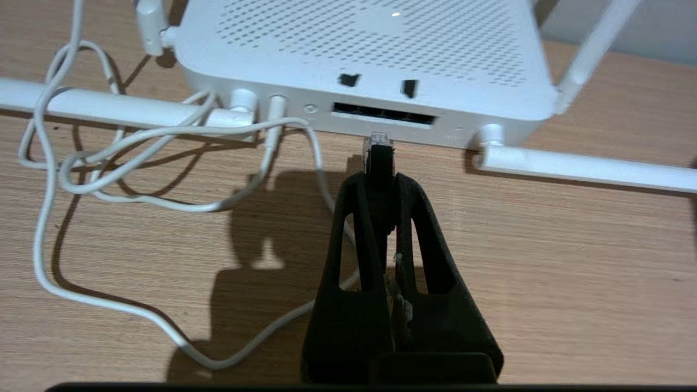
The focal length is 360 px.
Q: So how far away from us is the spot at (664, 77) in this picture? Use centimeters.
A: 28.0
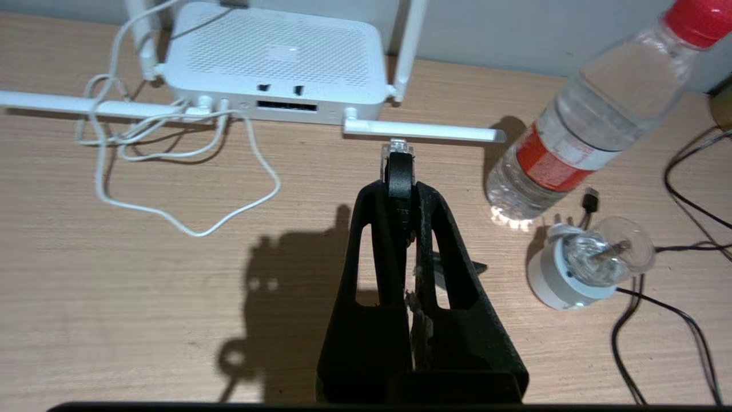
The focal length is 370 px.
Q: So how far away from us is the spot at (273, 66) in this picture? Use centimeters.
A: 33.6
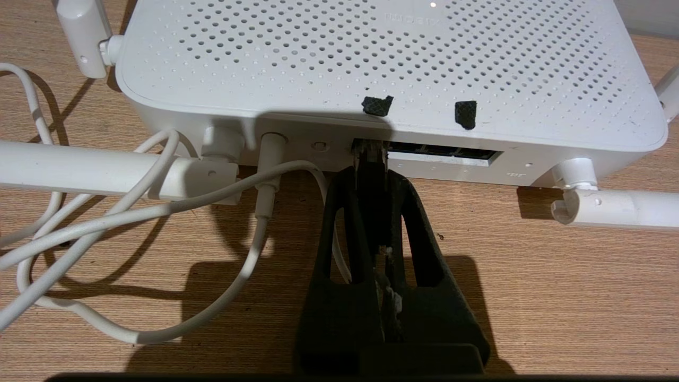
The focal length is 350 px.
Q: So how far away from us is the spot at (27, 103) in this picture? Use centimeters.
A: 13.5
